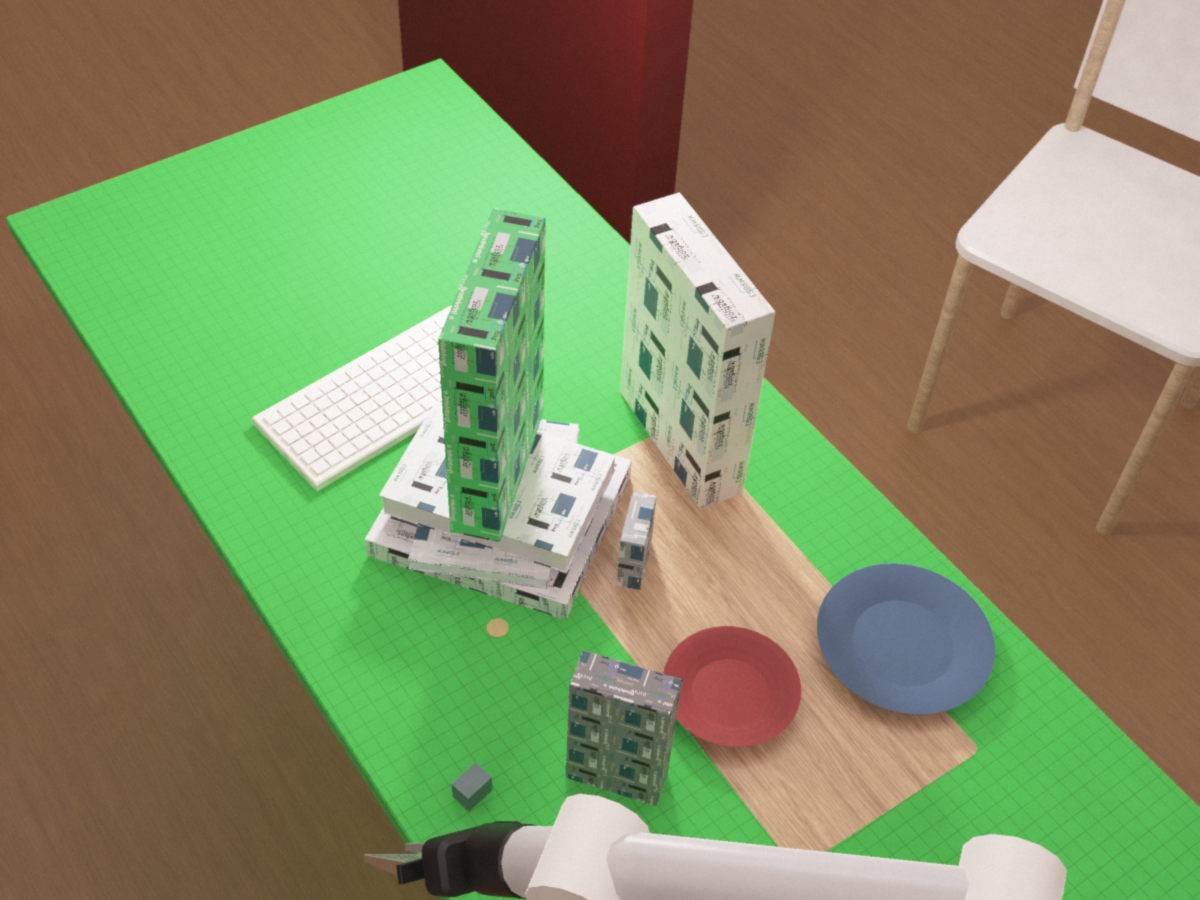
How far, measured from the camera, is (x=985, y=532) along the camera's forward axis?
259.5 cm

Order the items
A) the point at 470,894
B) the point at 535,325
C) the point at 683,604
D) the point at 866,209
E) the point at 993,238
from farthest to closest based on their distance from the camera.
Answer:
the point at 866,209 → the point at 993,238 → the point at 683,604 → the point at 535,325 → the point at 470,894

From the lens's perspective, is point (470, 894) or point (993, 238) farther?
point (993, 238)

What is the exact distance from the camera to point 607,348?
1822mm

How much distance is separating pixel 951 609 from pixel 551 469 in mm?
452

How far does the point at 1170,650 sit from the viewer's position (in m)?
2.45

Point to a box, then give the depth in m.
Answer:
[620, 727], 1.340 m

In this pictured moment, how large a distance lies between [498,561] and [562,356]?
0.35 meters

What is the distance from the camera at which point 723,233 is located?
307.1cm

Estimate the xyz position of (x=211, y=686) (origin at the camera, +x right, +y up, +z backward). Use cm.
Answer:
(-61.3, -37.3, -233.9)

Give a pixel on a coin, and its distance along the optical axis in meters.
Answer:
(497, 628), 1.553 meters

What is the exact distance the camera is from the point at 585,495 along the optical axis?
1574 mm

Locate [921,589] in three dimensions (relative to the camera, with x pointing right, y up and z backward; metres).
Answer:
(0.346, -0.150, -1.594)

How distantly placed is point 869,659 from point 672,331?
400mm

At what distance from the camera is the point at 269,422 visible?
1.70 metres

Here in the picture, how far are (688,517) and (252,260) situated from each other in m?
0.68

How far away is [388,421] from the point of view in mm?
1710

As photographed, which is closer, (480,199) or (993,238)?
(480,199)

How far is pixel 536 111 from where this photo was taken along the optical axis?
8.581 feet
